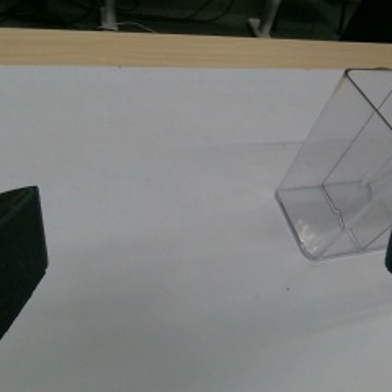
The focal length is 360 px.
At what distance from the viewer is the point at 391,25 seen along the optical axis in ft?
3.974

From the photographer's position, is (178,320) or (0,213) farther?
(178,320)

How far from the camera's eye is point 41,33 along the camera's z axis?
365 millimetres

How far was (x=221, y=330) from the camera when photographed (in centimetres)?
19.1

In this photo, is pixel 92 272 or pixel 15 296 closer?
pixel 15 296

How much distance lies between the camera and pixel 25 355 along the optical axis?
0.167 meters

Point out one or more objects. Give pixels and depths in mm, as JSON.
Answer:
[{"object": "box", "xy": [386, 178], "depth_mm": 168}]

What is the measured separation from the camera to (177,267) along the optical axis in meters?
0.210

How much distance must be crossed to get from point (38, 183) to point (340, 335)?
0.206 metres

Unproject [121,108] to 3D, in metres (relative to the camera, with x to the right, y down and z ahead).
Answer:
(-0.060, -0.071, 0.287)

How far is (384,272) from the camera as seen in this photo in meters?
0.235

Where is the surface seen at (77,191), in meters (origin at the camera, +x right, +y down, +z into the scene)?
(-0.077, -0.003, 0.229)

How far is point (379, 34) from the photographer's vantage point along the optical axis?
1257mm

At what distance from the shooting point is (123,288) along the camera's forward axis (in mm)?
196

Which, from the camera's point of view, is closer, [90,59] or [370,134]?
[370,134]

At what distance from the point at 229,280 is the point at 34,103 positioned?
19.8cm

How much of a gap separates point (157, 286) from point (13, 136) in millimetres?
150

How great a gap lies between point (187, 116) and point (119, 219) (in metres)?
0.116
